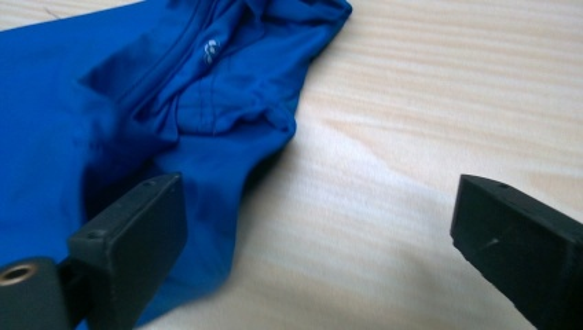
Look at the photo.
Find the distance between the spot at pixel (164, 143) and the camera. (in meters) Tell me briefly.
The spot at pixel (164, 143) sits 0.116 m from the camera.
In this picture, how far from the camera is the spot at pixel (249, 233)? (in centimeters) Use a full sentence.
The estimated depth of the spot at pixel (249, 233) from the camera is 12.1 cm.
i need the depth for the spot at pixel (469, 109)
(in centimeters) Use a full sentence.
The distance from the camera to the spot at pixel (469, 109) is 14.3 cm.
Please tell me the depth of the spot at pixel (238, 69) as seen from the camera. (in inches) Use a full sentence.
The distance between the lens and the spot at pixel (238, 69) is 6.0 in.
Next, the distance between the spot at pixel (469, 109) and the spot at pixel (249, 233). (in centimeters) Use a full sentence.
The distance of the spot at pixel (469, 109) from the spot at pixel (249, 233) is about 11.8 cm.
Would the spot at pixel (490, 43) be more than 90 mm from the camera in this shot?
yes
